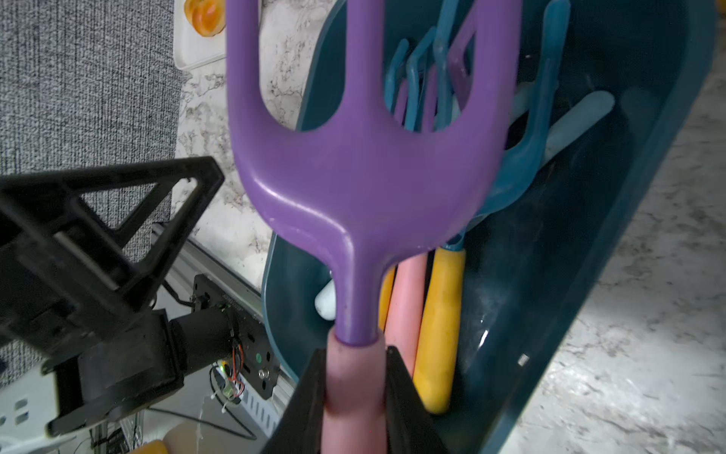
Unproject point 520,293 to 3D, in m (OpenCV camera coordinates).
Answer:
(0.100, 0.040, 0.152)

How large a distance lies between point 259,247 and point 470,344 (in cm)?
24.5

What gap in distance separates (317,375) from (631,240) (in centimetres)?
16.5

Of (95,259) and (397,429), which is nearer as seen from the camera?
(397,429)

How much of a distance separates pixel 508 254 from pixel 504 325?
41mm

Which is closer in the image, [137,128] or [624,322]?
[624,322]

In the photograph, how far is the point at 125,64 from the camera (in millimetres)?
443

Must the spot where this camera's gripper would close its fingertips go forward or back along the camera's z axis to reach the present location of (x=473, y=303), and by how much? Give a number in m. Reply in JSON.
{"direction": "forward", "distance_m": 0.071}

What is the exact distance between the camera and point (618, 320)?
13.3 centimetres

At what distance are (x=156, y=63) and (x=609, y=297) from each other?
683 millimetres

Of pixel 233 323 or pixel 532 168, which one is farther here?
pixel 233 323

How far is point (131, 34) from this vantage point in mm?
441

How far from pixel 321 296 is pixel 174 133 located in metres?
0.512

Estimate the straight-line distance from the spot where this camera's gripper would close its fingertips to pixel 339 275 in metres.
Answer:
0.045

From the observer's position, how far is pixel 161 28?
0.470m

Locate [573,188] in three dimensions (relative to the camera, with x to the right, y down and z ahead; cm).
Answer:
(11.9, -1.6, 13.7)

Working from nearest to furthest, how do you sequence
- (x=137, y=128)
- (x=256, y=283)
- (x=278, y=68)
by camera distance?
(x=278, y=68)
(x=256, y=283)
(x=137, y=128)

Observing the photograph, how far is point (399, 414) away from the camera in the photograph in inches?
2.64

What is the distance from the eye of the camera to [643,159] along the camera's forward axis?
85 millimetres

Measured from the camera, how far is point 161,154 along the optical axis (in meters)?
0.505

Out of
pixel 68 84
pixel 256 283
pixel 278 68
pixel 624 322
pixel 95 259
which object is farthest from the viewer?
pixel 68 84

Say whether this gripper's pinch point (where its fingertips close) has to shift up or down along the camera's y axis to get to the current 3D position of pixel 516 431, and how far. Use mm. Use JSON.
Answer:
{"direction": "down", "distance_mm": 72}

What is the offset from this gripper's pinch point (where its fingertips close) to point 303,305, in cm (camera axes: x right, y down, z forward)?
(-4.0, 1.3, 10.7)

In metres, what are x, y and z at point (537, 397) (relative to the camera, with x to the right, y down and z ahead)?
(0.111, 0.099, 0.152)

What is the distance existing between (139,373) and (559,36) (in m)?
0.384

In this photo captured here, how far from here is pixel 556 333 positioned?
0.315ft

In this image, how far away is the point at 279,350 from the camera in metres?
0.180
